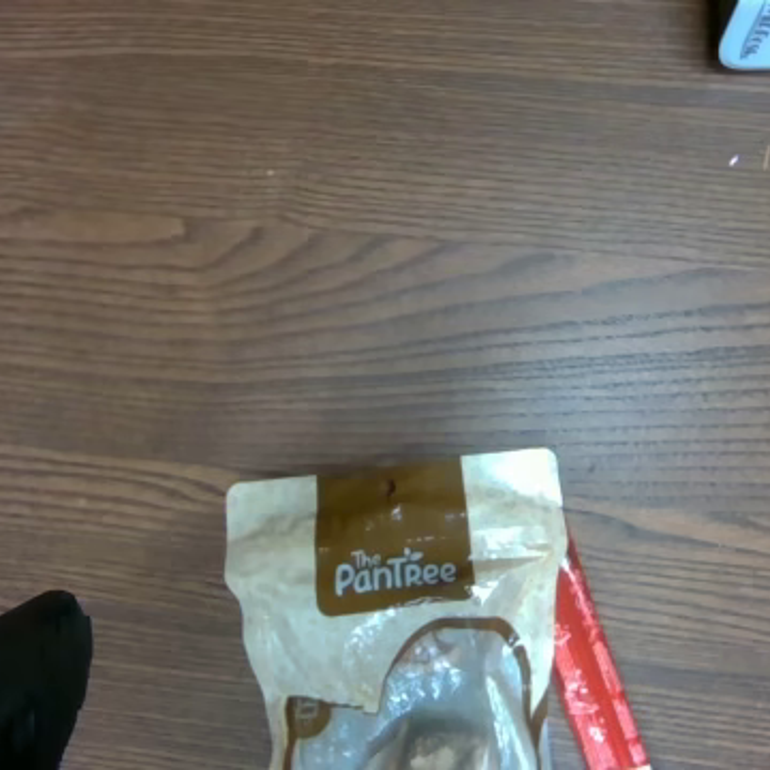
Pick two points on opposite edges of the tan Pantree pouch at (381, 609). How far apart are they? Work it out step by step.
Actual size ≈ 14.2 cm
Endpoints: (242, 609), (552, 609)
Size in pixels = 552 - 242 = 310 px
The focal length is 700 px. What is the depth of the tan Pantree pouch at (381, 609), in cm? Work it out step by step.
Distance from the camera = focal length * actual size / size in pixels = 700 * 14.2 / 310 = 32.1 cm
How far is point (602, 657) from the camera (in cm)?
31.8
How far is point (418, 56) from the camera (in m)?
0.358
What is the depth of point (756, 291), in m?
0.341
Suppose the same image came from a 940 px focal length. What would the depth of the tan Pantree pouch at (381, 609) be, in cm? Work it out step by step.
Distance from the camera = focal length * actual size / size in pixels = 940 * 14.2 / 310 = 43.1 cm
